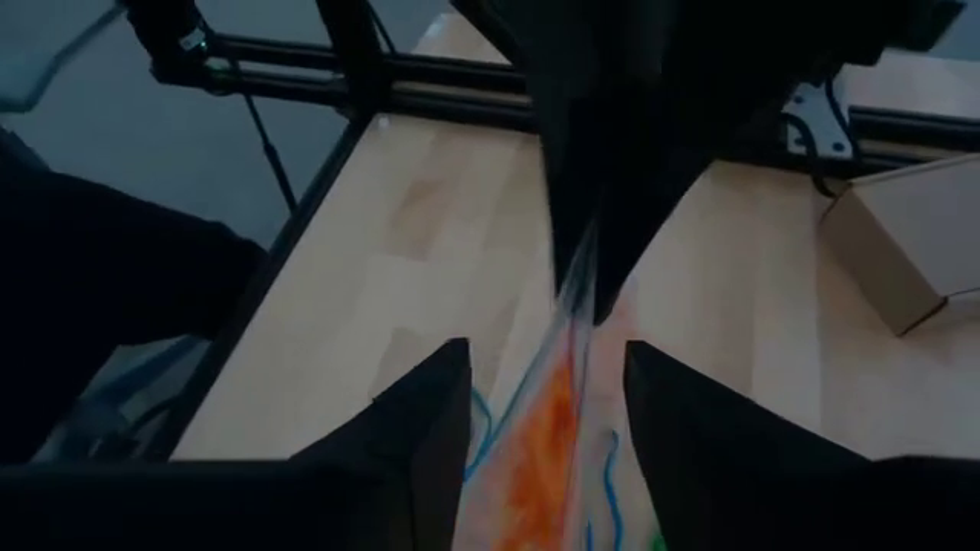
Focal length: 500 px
The small cardboard box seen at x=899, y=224, relative to the gripper: left side or right side? -> Right
How far must you still advance to be level with the small cardboard box? -> Approximately 23.3 cm
